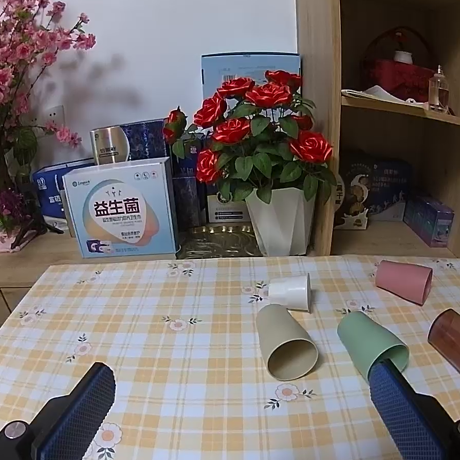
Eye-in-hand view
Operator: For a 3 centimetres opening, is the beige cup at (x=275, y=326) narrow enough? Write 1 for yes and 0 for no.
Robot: 0
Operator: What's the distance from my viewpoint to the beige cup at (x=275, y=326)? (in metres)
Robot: 0.421 metres.
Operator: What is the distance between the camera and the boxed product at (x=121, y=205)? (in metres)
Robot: 0.723 metres.
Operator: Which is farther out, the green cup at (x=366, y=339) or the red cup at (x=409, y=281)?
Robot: The red cup.
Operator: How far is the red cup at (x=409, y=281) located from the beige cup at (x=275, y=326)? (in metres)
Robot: 0.290 metres.
